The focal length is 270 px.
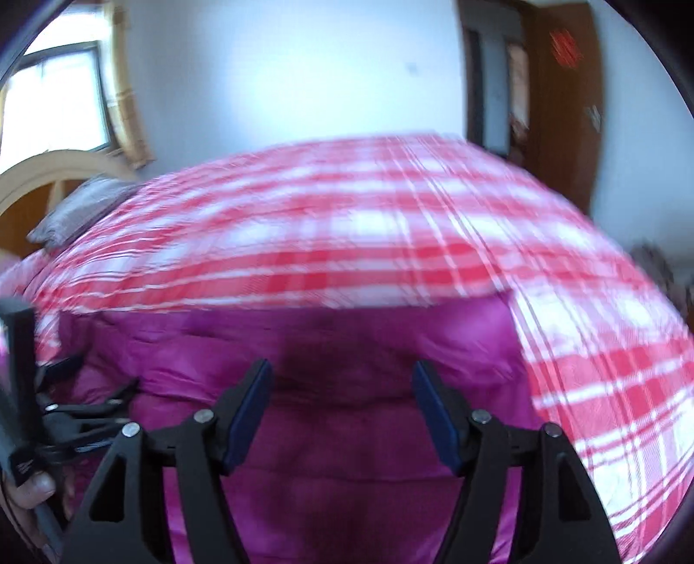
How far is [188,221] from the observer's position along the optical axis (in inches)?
18.75

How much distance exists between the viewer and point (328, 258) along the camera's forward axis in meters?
0.306

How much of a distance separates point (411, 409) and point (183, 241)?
0.440 meters

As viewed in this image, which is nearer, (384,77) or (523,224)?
(523,224)

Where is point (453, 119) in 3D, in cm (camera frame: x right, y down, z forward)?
(93.1, -142.8, 167.8)

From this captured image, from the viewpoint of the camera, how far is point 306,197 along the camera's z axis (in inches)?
18.01

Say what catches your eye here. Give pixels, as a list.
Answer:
- jacket (347,330)

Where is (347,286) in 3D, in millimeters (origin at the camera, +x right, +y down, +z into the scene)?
(8, -9, 268)

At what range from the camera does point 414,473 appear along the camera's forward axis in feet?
0.399

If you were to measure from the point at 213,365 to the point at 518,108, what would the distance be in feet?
14.664

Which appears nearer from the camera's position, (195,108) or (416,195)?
(416,195)

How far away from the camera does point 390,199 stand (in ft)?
1.348

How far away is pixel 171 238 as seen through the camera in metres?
0.426

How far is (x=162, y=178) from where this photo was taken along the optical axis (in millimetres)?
1116

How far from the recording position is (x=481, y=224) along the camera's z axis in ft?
1.062

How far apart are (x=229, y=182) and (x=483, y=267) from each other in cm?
67.7

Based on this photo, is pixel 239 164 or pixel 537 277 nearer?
pixel 537 277

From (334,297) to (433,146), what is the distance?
2.517 feet
